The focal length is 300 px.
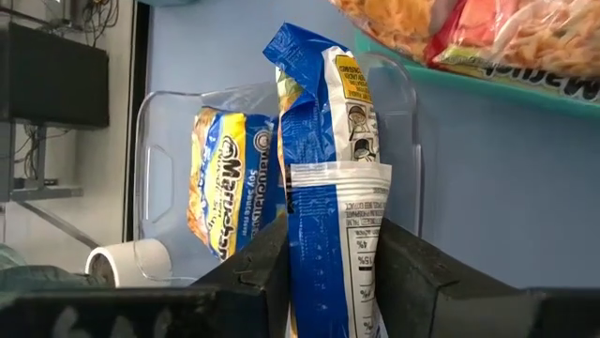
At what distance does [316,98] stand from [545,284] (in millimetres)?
211

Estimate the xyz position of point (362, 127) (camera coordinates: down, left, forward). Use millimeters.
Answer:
(-13, -17, 87)

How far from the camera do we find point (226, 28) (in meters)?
0.370

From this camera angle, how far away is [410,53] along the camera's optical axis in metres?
0.186

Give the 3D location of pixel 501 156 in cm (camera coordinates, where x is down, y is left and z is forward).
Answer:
(-1.1, -13.9, 21.1)

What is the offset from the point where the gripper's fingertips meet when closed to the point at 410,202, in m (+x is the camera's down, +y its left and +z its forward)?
(0.005, -0.077, 0.135)

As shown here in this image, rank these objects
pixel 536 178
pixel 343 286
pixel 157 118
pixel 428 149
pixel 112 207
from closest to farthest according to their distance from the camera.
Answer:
pixel 343 286 < pixel 536 178 < pixel 428 149 < pixel 157 118 < pixel 112 207

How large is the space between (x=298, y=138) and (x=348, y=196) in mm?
22

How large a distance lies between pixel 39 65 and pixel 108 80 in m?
0.414

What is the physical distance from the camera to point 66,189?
257.7 cm

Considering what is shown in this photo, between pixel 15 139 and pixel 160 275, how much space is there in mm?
2737

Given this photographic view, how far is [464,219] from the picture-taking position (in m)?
0.223

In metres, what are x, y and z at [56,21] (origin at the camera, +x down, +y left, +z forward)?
(-1.236, 2.020, 2.468)

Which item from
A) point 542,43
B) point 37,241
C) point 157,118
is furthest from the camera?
point 37,241

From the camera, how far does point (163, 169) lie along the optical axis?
44.4 centimetres

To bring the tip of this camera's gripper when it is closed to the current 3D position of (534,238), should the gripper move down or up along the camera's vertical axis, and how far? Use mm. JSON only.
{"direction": "down", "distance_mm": 25}

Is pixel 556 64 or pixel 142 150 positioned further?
pixel 142 150

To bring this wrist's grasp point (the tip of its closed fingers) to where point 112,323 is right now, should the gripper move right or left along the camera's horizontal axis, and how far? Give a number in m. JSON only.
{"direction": "left", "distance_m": 0.033}

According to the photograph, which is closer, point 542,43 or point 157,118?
point 542,43

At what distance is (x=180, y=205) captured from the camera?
42.1 cm

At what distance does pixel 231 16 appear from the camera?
0.365 meters

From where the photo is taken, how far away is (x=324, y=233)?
0.269ft

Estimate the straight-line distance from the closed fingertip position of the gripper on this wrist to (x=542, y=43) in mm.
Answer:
129

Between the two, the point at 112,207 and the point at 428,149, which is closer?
the point at 428,149

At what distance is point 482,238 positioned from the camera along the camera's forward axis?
21.7 cm

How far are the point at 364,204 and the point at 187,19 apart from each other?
433 mm

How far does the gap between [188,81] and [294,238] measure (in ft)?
1.273
